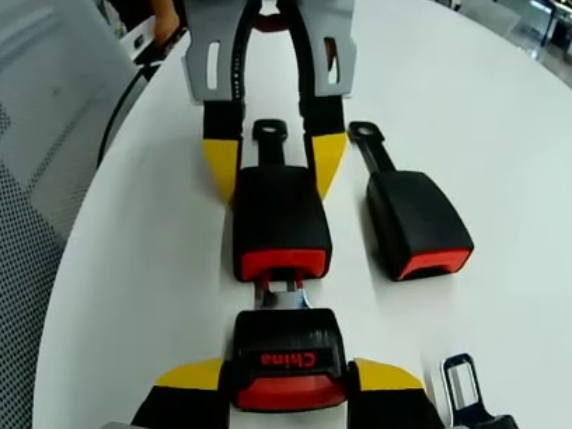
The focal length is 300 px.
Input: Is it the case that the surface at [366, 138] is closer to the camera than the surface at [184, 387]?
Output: no
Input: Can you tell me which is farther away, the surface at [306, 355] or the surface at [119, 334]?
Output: the surface at [119, 334]
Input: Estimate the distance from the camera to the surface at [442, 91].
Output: ~0.354 m
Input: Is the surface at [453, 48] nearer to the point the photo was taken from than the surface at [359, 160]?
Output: no
